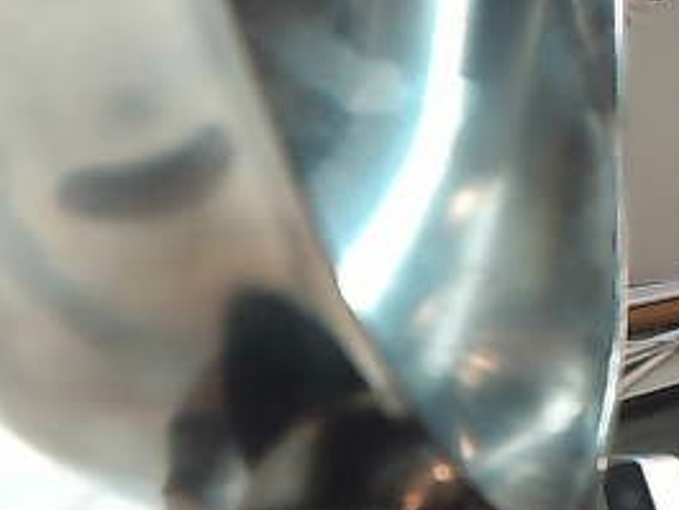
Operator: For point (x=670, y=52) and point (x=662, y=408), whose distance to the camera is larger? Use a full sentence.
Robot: Looking at point (x=670, y=52) and point (x=662, y=408), the one further back is point (x=662, y=408).
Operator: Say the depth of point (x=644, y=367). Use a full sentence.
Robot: From the viewpoint of this photo, point (x=644, y=367) is 5.03 m away.
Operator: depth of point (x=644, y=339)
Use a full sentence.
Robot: Point (x=644, y=339) is at a depth of 4.97 m.
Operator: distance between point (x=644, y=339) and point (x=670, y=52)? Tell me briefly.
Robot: Straight-line distance, point (x=644, y=339) to point (x=670, y=52): 1.42 m.
